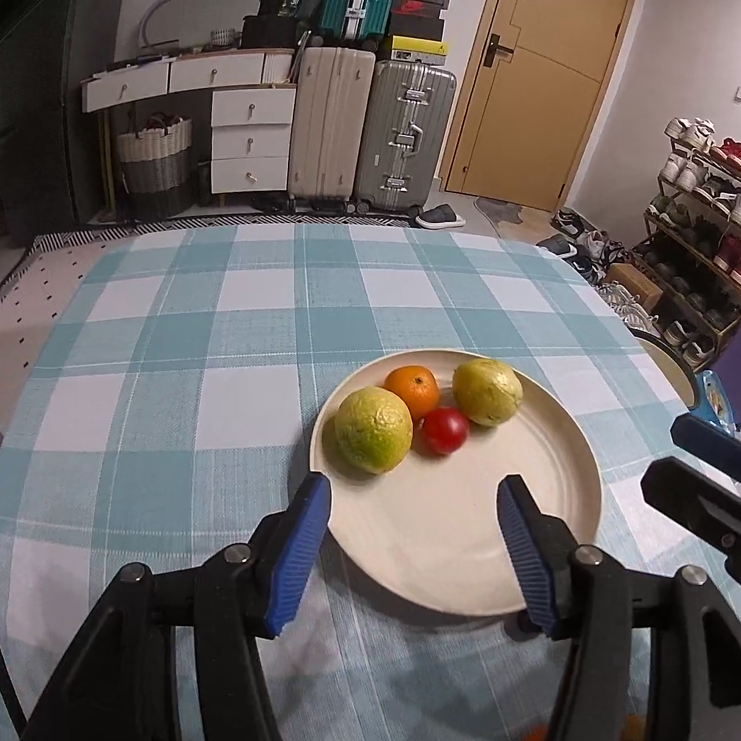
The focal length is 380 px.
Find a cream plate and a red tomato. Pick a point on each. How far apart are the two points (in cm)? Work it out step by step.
Cream plate: at (418, 525), depth ≈ 21.4 cm
Red tomato: at (446, 426), depth ≈ 23.8 cm
Gap across the image ≈ 6.0 cm
Depth gap = 23.8 − 21.4 = 2.4 cm
Straight-line distance = √(gap across the image² + depth gap²) = √(6.0² + 2.4²) = 6.5 cm
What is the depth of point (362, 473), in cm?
22.8
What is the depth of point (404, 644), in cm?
16.5
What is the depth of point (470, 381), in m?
0.253
